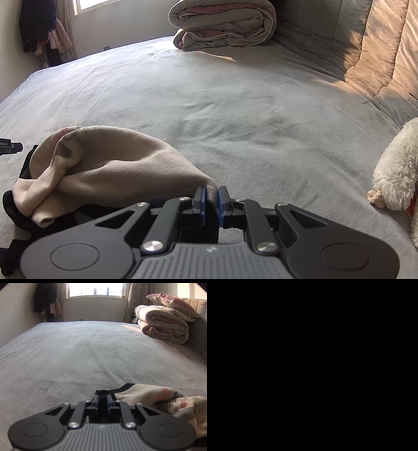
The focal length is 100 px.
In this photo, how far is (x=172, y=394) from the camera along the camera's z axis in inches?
7.02

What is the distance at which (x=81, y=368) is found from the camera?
331mm

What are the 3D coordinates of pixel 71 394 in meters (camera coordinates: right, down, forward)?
(-0.079, 0.053, 0.242)

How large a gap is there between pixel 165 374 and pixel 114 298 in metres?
2.236

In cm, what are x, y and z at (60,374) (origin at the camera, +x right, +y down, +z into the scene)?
(-13.8, 0.0, 30.3)

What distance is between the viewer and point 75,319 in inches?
80.79

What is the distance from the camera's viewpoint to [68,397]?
231 millimetres

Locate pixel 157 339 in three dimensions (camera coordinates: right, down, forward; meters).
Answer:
(0.472, -0.292, 0.682)

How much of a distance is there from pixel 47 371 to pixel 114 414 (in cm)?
30.6

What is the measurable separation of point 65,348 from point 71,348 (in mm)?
37

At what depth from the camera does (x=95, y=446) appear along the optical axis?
0.042 m

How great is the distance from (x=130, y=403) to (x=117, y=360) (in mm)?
235

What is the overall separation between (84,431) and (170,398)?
0.689 feet

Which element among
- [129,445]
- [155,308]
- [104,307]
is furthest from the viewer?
[104,307]

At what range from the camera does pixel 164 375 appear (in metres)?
0.314

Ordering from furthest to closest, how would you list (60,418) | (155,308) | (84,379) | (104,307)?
(104,307) > (155,308) > (84,379) > (60,418)

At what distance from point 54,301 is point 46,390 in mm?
2251

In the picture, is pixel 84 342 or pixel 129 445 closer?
pixel 129 445

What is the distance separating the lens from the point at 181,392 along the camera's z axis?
0.250 metres

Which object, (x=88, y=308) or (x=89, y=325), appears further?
(x=88, y=308)

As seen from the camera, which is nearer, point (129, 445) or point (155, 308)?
point (129, 445)

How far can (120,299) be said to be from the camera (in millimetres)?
1705

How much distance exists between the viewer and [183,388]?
26.3 centimetres
